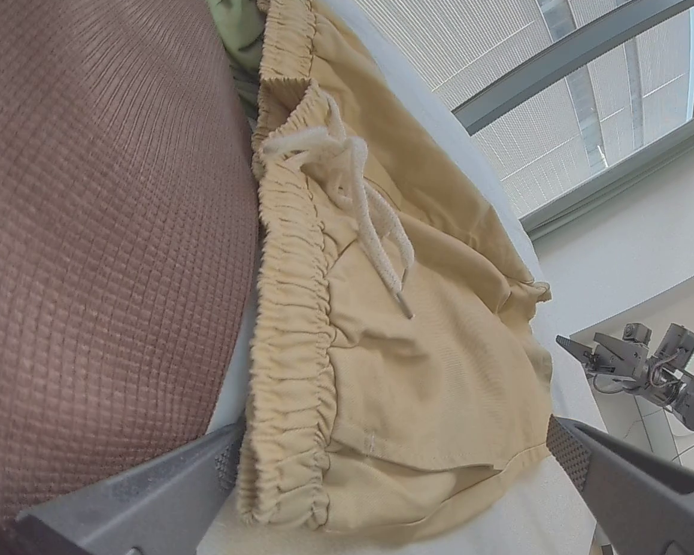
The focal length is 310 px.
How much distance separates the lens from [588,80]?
109.4cm

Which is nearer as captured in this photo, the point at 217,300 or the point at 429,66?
the point at 217,300

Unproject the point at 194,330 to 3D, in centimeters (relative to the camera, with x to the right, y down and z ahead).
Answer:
(-3.9, 1.3, 7.6)

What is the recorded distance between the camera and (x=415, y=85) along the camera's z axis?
2.529ft

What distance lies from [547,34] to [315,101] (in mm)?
1627

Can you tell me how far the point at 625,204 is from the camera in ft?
5.00

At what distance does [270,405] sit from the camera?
0.09 metres

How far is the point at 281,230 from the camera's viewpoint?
11.1 cm

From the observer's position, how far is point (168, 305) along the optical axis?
0.07m

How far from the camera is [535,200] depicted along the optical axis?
1.86 metres

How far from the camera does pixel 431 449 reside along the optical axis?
130mm

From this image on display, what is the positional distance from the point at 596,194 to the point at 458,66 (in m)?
1.31

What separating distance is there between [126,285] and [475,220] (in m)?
0.26

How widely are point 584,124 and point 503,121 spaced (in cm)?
55.8

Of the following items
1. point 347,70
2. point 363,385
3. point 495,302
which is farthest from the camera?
point 495,302

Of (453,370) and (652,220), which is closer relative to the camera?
(453,370)

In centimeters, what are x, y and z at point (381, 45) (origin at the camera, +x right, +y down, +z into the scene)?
(7.1, -60.3, 68.3)

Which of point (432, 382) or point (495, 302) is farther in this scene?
point (495, 302)

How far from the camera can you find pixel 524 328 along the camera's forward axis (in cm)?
39.9

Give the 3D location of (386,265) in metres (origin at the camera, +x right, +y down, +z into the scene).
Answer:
(0.019, -0.006, 0.148)

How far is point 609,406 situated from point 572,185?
69.53 inches

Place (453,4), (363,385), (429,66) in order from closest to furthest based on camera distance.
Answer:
(363,385) → (453,4) → (429,66)

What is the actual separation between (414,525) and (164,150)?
0.545 ft
